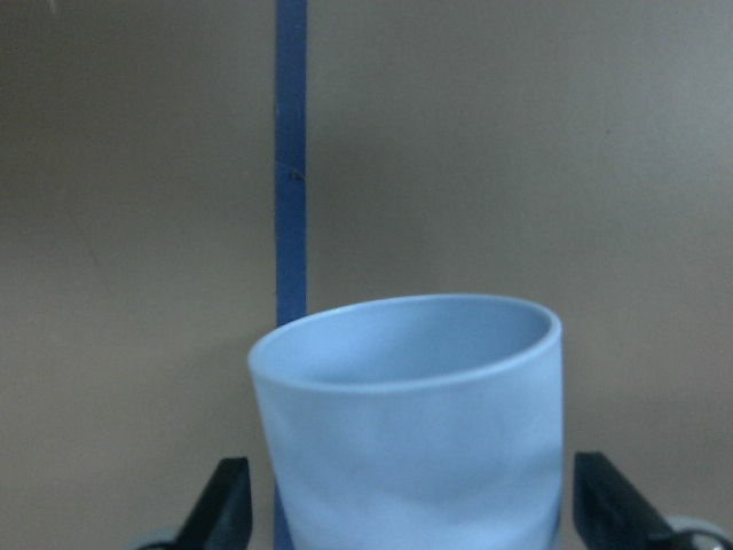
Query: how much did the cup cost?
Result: can't tell from a photo
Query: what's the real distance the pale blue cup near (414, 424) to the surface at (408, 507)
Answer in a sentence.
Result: distance from the pale blue cup near (414, 424) to the surface at (408, 507) is roughly 0.021 m
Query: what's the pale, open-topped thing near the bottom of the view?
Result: It looks like a plain cup.
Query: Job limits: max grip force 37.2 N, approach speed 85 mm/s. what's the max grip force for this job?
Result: Max grip force is 37.2 N.
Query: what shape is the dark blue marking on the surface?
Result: It's a long, straight, narrow strip.
